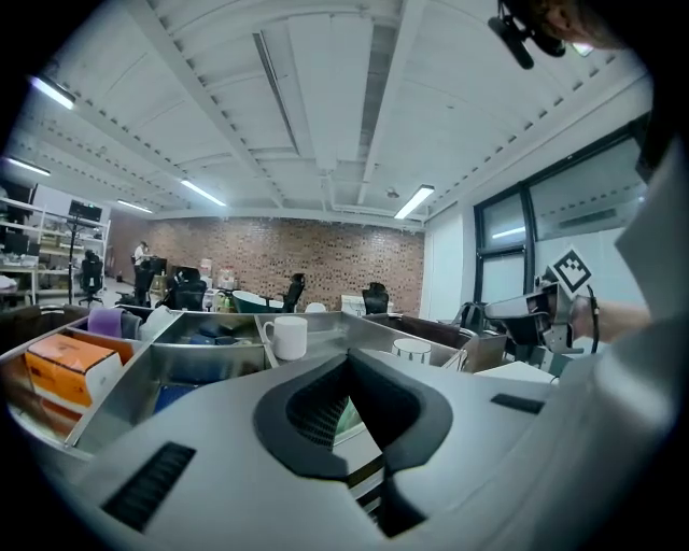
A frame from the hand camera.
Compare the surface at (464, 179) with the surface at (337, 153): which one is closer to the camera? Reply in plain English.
It looks like the surface at (337, 153) is nearer.
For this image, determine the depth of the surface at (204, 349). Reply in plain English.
The depth is 0.20 metres.
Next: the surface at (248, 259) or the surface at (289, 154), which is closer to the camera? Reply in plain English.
The surface at (289, 154) is in front.
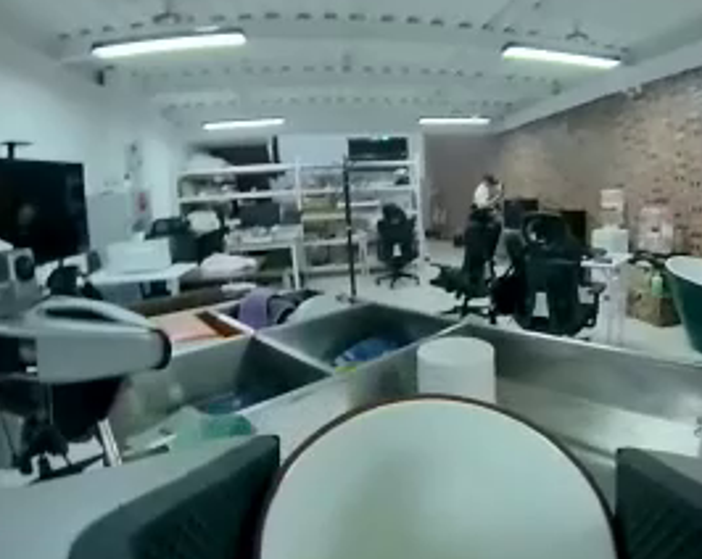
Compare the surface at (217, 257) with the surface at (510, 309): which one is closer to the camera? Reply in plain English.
It looks like the surface at (510, 309) is nearer.
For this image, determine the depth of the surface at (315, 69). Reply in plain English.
The depth is 4.30 metres.
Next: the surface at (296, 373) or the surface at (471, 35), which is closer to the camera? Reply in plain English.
The surface at (296, 373) is in front.
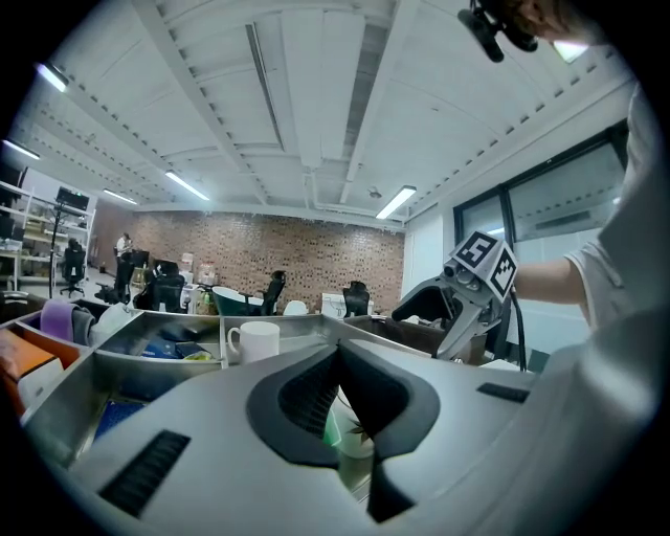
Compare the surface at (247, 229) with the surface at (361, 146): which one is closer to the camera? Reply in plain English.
It looks like the surface at (361, 146) is nearer.
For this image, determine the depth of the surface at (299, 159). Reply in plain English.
The depth is 2.10 metres.
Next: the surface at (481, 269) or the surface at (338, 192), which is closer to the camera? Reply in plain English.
The surface at (481, 269) is in front.
